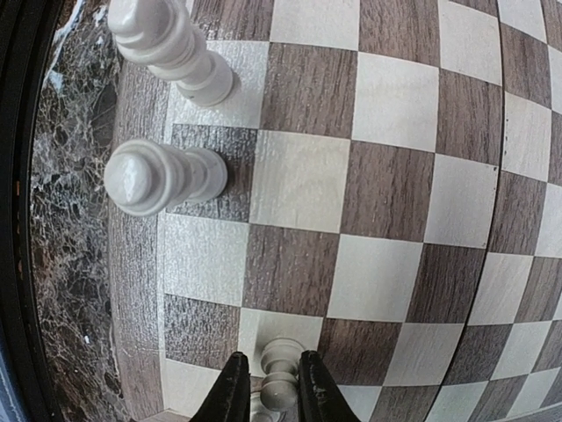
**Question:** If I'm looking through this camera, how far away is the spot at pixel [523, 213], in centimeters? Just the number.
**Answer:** 8.9

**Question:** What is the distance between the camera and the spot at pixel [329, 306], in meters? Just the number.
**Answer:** 0.100

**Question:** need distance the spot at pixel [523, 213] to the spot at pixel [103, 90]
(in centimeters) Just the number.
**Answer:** 19.1

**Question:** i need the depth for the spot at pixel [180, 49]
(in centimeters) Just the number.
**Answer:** 5.5

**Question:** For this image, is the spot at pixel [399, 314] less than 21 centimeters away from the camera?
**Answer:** Yep

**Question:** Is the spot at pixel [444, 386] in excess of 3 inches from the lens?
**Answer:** Yep

